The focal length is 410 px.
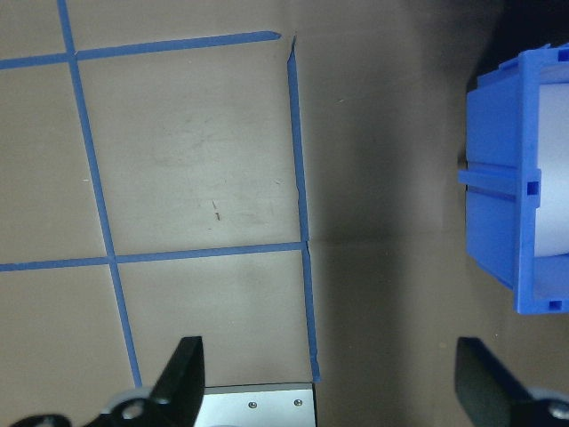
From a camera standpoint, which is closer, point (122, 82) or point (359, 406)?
point (122, 82)

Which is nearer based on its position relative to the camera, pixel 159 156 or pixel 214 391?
pixel 159 156

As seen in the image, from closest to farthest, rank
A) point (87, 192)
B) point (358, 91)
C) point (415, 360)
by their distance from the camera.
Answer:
point (358, 91)
point (87, 192)
point (415, 360)

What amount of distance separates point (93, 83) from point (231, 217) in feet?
0.70

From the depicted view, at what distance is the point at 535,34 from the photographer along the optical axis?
42.9 centimetres

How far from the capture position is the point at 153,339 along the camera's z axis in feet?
1.75

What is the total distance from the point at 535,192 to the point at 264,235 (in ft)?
0.93

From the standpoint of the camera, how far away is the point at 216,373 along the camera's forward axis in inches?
21.38

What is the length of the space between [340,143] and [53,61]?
0.33 m

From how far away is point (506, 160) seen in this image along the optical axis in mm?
349

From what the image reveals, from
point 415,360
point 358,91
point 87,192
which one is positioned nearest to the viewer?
point 358,91

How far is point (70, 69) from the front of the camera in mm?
454

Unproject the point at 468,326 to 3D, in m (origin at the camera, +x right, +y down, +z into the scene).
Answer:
(0.225, 0.140, 0.514)

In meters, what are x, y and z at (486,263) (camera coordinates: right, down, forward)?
(0.198, 0.050, 0.410)

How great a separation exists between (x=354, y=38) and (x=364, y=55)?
0.02 metres

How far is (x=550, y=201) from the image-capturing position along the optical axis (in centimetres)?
46.6

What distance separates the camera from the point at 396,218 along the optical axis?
48.3cm

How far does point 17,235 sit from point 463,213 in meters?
0.54

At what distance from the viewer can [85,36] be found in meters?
0.45

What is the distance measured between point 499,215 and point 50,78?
0.49 meters

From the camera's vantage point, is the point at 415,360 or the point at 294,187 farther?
the point at 415,360

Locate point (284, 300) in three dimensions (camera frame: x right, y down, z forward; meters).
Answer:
(-0.004, 0.108, 0.514)

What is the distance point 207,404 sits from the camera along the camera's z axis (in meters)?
0.55
